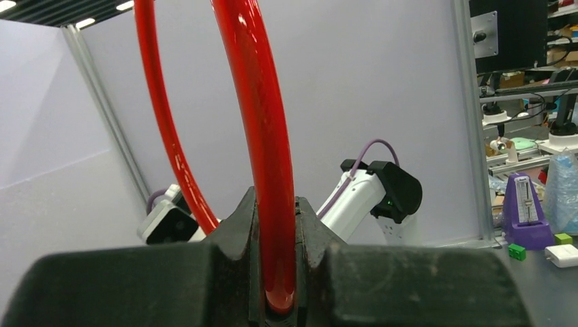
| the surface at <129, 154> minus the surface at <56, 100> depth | 0.181 m |
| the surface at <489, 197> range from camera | 0.851 m |
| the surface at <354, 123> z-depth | 0.842 m |
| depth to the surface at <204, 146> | 0.919 m |
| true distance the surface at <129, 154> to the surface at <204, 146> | 0.258 m |
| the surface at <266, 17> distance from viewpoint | 0.786 m |
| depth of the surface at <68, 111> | 0.799 m |
